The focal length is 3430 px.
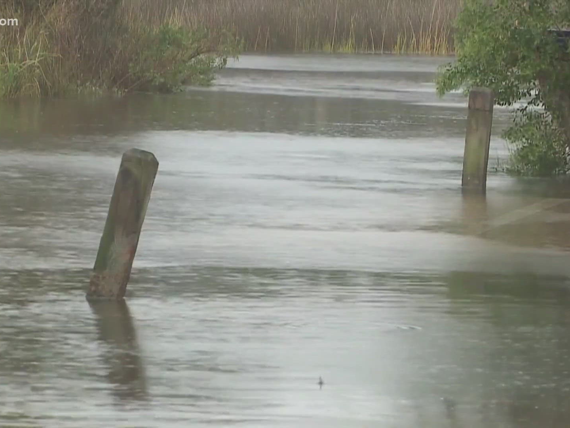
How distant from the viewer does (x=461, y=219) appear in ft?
88.0

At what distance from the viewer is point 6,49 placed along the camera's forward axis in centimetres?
5212

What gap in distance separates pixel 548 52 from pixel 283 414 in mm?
18919

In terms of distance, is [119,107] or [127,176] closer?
[127,176]

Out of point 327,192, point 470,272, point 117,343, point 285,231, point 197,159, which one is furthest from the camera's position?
point 197,159

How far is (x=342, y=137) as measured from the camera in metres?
42.7

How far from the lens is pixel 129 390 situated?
14.5 metres

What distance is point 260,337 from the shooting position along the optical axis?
55.1 ft

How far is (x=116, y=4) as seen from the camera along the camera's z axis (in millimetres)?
57558

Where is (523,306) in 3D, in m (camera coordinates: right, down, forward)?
(1.31, 0.51, 18.85)

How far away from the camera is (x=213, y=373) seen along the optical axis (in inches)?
595

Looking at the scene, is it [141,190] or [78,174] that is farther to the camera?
[78,174]

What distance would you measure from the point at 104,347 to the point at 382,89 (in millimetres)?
45278

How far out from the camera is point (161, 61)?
58.2 m

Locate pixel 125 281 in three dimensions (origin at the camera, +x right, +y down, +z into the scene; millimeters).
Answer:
(-875, 373, 18842)

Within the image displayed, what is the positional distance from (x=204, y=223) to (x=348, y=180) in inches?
266

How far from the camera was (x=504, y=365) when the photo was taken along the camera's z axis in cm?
1577

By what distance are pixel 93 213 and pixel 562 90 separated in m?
8.15

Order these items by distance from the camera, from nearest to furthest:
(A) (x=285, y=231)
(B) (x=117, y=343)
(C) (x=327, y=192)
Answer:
(B) (x=117, y=343), (A) (x=285, y=231), (C) (x=327, y=192)

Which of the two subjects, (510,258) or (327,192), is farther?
(327,192)

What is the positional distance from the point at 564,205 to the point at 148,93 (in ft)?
94.4

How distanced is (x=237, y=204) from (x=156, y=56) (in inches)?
1181

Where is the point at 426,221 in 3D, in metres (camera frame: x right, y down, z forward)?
(1.09, 0.06, 26.49)
